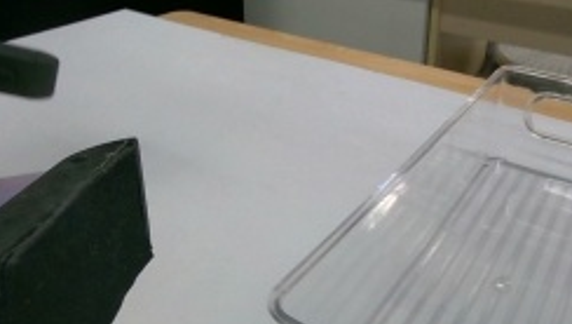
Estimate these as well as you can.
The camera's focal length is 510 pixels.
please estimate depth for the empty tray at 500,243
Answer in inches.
11.2 inches
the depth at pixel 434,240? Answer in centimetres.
29.1 centimetres
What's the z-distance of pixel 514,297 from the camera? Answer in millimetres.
251 millimetres
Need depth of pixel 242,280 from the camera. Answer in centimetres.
27.5 centimetres
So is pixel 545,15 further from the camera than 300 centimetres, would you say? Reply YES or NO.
NO
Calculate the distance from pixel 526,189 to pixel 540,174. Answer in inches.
0.9 inches
